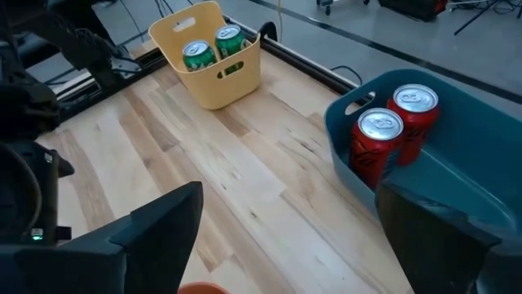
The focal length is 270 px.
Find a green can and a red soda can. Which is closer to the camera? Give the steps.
Green can: pixel (198, 52), depth ≈ 51.5 cm
Red soda can: pixel (378, 127), depth ≈ 34.2 cm
Comparison: 34.2 < 51.5
Answer: red soda can
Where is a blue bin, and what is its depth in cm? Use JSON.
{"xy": [465, 172], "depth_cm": 40.4}
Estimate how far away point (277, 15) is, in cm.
253.9
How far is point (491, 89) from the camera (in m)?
1.632
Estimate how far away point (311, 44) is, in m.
2.182
